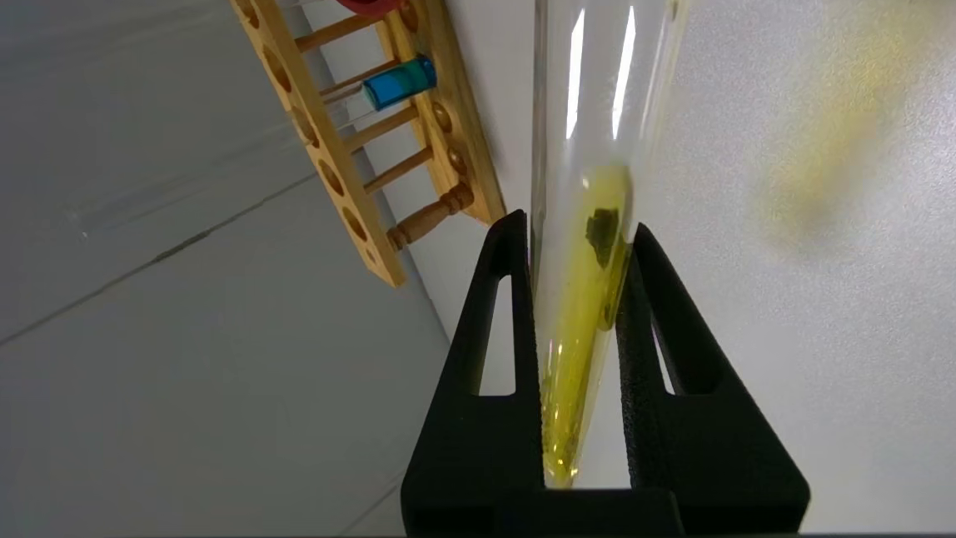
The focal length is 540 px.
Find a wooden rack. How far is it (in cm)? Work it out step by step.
Pixel: (416, 32)
Endpoints: (295, 123), (456, 41)
Apparent size = √((456 - 295)² + (123 - 41)²) = 181 px
Physical size ≈ 9.3 cm
Depth = focal length · physical size / apparent size = 540 · 9.3 / 181 = 27.7 cm
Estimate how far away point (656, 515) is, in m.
0.060
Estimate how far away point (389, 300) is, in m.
0.601
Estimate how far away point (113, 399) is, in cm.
45.0
